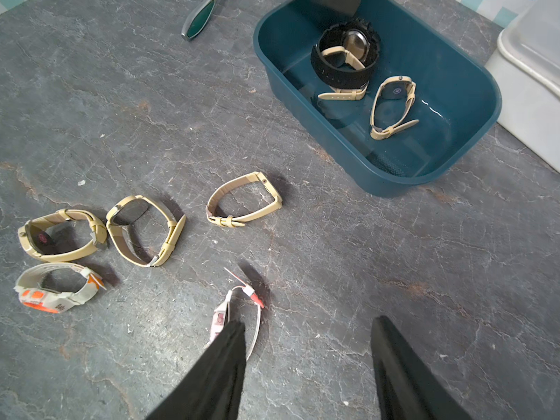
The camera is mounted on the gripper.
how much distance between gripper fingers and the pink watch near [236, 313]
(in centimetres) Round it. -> 15
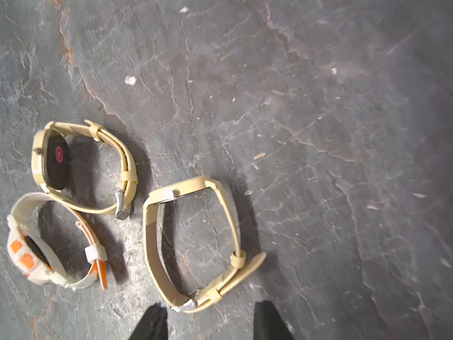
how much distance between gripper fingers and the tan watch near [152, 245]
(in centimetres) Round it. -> 7
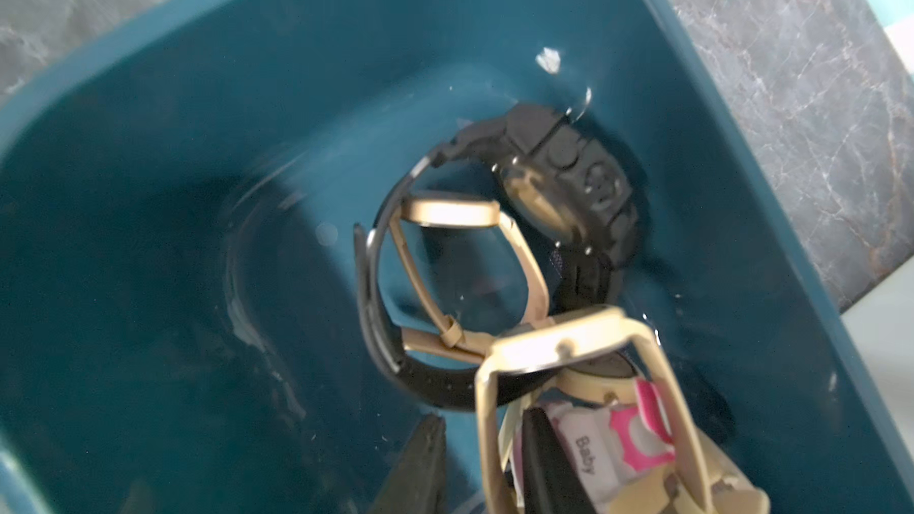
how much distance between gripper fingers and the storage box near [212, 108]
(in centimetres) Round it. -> 11
